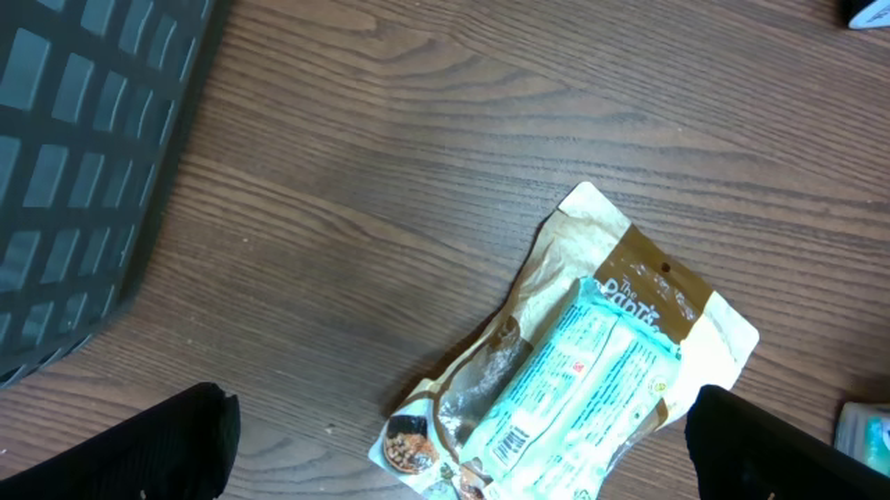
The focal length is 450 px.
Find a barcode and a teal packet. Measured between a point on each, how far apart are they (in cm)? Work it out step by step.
Barcode: pixel (511, 445), depth ≈ 25.5 cm
Teal packet: pixel (579, 397), depth ≈ 25.2 cm
Gap in the image plane ≈ 4.7 cm
Depth gap = 25.5 - 25.2 = 0.3 cm
Total distance = √(gap in the image plane² + depth gap²) = √(4.7² + 0.3²) = 4.7 cm
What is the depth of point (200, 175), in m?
0.294
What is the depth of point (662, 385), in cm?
25.2
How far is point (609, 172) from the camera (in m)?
0.298
